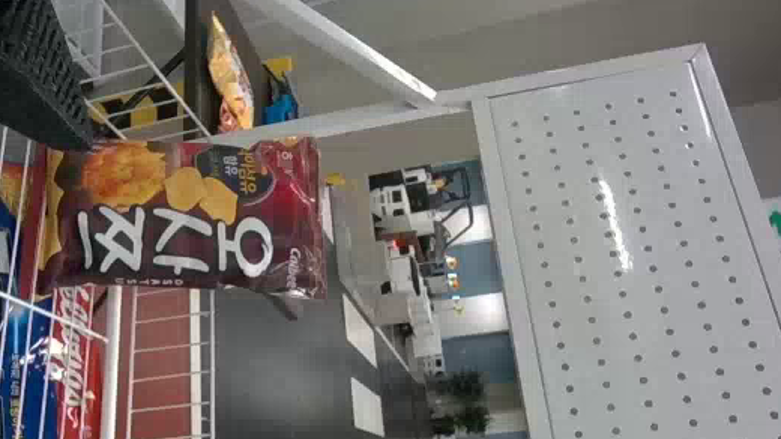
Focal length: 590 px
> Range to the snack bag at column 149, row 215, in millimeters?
464mm.
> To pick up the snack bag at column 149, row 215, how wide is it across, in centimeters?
12cm.
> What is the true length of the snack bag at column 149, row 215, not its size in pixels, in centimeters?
22cm.
